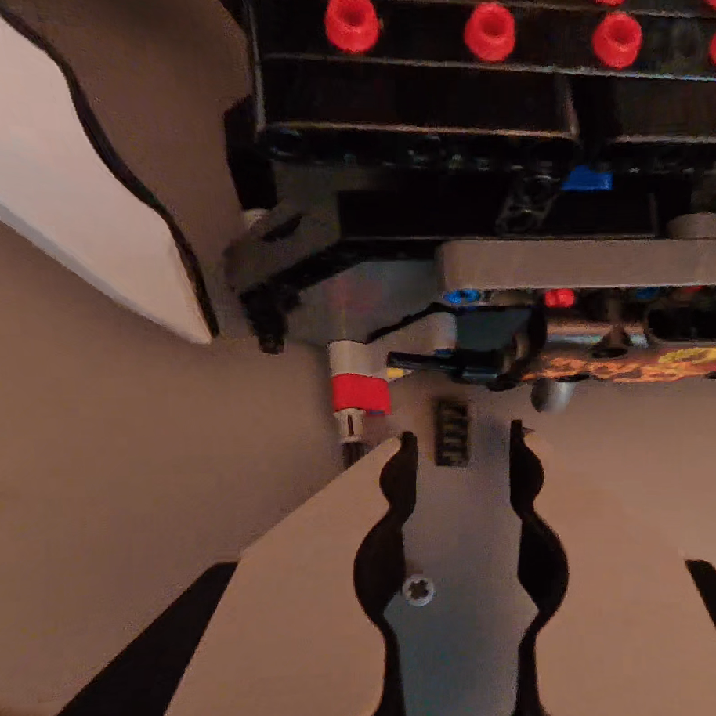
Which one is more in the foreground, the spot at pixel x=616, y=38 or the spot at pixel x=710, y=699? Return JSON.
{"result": "spot at pixel x=710, y=699"}
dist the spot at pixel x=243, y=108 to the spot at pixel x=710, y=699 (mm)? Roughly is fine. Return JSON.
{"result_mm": 110}
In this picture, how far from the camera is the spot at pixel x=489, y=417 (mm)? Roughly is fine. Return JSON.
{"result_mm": 157}
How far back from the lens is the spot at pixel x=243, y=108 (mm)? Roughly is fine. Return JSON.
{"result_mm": 117}
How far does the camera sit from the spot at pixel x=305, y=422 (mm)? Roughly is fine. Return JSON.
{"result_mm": 160}
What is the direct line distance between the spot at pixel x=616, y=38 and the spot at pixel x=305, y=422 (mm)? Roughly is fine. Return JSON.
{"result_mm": 104}
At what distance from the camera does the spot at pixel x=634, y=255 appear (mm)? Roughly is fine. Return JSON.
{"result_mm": 95}
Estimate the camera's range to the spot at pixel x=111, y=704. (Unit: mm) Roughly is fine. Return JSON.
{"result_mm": 70}
